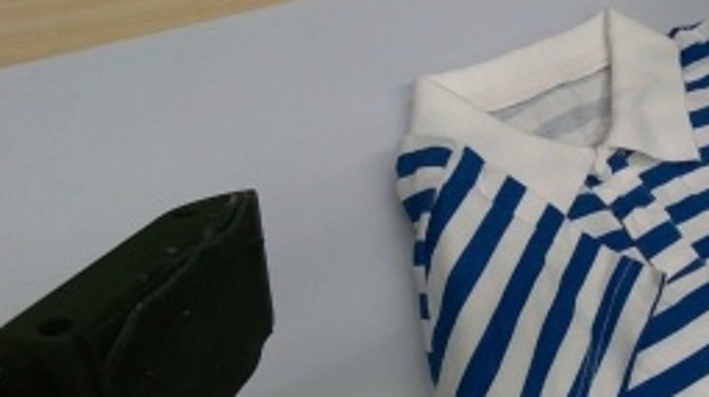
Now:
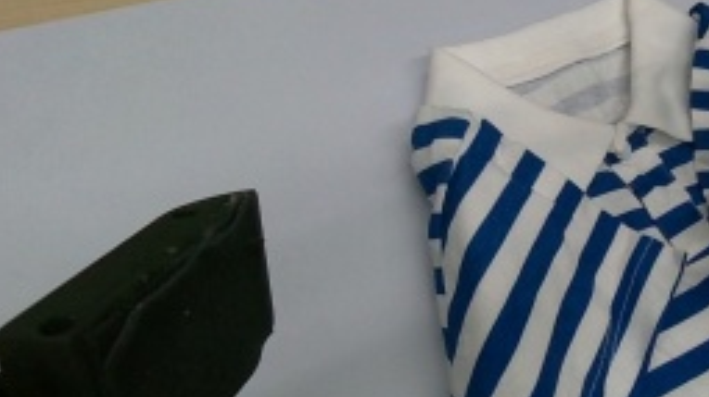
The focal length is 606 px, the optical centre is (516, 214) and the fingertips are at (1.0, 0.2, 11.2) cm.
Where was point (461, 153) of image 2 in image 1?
[443, 181]
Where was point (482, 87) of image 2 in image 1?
[464, 114]
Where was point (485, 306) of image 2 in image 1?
[467, 330]
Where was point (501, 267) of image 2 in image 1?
[484, 292]
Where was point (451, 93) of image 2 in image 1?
[434, 121]
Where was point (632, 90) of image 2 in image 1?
[613, 112]
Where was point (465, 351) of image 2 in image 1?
[449, 375]
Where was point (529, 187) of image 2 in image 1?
[511, 212]
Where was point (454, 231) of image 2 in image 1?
[437, 258]
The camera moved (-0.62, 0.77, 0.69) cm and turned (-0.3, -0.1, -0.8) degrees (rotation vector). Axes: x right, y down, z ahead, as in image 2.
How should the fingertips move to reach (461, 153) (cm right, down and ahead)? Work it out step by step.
In image 1: (443, 181)
Lens distortion: small
Corrected for the turn = (443, 181) rotated by (0.3, 0.1, 0.8) degrees = (445, 177)
Shift in y = 177 - 153 = 24 px
Pixels from centre = 177 - 214 = -37 px
Depth = (focal length × move down - pixels from centre × move ahead) / shift = (606 × 0.77 - (-37) × 0.69) / 24 = (466.62 - (-25.53)) / 24 = 492.15 / 24 = 20.5 cm
Right of the camera = (x - centre x) × depth / focal length = (461 - 516) × 20.5 / 606 = -1.9 cm
Down from the camera = (y - centre y) × depth / focal length = (153 - 214) × 20.5 / 606 = -2.1 cm
Offset = (right, down, depth) - fingertips = (-1.9, -2.1, 20.5) - (1.0, 0.2, 11.2) = (-2.9, -2.3, 9.3) cm
Between the fingers? no
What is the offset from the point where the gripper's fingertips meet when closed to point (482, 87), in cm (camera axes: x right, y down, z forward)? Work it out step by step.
In image 1: (464, 114)
Lens distortion: small
Corrected for the turn = (464, 114) rotated by (0.3, 0.1, 0.8) degrees = (466, 110)
Shift in y = 110 - 87 = 23 px
Pixels from centre = 110 - 214 = -104 px
Depth = (focal length × move down - pixels from centre × move ahead) / shift = (606 × 0.77 - (-104) × 0.69) / 23 = (466.62 - (-71.76)) / 23 = 538.38 / 23 = 23.4 cm
Right of the camera = (x - centre x) × depth / focal length = (482 - 516) × 23.4 / 606 = -1.3 cm
Down from the camera = (y - centre y) × depth / focal length = (87 - 214) × 23.4 / 606 = -4.9 cm
Offset = (right, down, depth) - fingertips = (-1.3, -4.9, 23.4) - (1.0, 0.2, 11.2) = (-2.3, -5.1, 12.2) cm
Between the fingers? no
